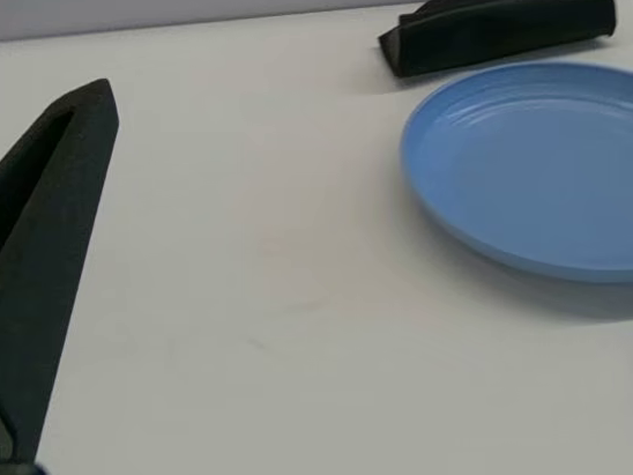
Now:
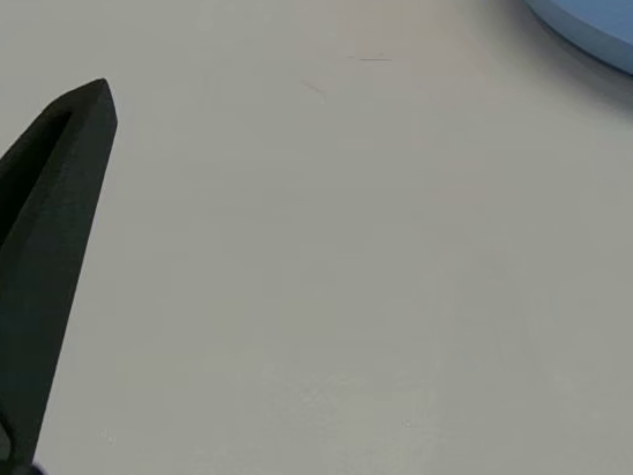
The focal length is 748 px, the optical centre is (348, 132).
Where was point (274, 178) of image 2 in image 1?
[242, 453]
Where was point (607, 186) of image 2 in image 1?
[524, 394]
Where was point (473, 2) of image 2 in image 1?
[390, 218]
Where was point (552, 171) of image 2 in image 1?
[477, 389]
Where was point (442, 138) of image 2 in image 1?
[380, 375]
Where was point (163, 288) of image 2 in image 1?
out of view
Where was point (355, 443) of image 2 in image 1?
out of view
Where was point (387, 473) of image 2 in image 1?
out of view
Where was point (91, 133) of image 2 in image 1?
on the gripper
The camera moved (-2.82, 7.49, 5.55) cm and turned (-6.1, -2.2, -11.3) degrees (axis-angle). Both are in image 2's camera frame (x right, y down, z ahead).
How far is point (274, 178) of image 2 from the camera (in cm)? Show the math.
In image 1: (242, 453)
Lens distortion: small
Without the rotation = (242, 453) rotated by (6.1, 2.2, 11.3) degrees = (224, 339)
Parallax in y = 339 − 178 = 161 px
Pixels from centre = 339 − 132 = 207 px
Depth = (focal length × move down − pixels from centre × move ahead) / parallax = (748 × 7.49 − 207 × 5.55) / 161 = (5602.52 − 1148.85) / 161 = 4453.67 / 161 = 27.7 cm
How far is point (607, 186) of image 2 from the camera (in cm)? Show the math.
In image 1: (524, 394)
Lens distortion: small
Without the rotation = (524, 394) rotated by (6.1, 2.2, 11.3) degrees = (502, 341)
Parallax in y = 341 − 186 = 155 px
Pixels from centre = 341 − 132 = 209 px
Depth = (focal length × move down − pixels from centre × move ahead) / parallax = (748 × 7.49 − 209 × 5.55) / 155 = (5602.52 − 1159.95) / 155 = 4442.57 / 155 = 28.7 cm
